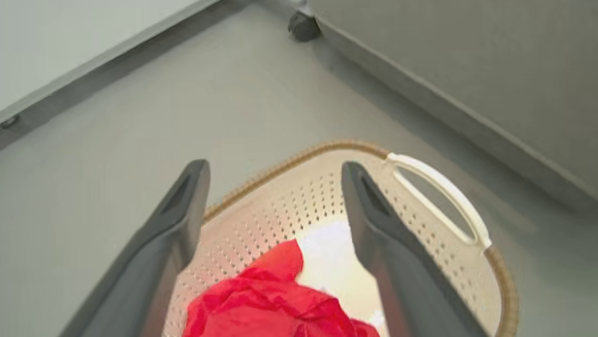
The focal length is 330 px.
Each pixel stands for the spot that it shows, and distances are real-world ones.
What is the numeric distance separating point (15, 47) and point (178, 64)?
28.1 centimetres

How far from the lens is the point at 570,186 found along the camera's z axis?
1.233 ft

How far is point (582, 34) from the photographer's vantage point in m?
0.276

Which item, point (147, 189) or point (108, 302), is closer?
point (108, 302)

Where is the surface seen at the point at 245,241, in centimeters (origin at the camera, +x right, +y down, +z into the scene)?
(-6.3, 8.5, 38.8)

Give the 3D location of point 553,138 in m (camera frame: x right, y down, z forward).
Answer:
(0.254, -0.030, 0.348)

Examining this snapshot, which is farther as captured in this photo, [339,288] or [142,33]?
[142,33]

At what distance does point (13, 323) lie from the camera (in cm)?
41.4

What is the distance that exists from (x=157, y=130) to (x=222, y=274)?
1.014ft

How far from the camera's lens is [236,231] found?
36.5 cm

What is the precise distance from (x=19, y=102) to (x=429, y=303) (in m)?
0.706

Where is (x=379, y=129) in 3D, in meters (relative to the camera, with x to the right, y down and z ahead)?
(0.129, -0.064, 0.546)

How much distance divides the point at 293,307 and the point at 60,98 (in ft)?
2.076

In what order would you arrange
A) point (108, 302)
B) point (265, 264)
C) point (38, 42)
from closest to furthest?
1. point (108, 302)
2. point (265, 264)
3. point (38, 42)

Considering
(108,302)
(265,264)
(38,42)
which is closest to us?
(108,302)

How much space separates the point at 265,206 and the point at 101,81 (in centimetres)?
52.2

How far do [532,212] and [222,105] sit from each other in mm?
498

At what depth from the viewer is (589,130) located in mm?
316

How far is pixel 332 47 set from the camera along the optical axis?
0.652 meters

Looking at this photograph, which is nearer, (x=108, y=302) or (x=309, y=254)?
(x=108, y=302)

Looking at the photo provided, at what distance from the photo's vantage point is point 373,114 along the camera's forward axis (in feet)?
1.840

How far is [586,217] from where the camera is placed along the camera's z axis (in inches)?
17.96

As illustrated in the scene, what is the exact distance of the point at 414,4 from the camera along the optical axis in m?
0.374
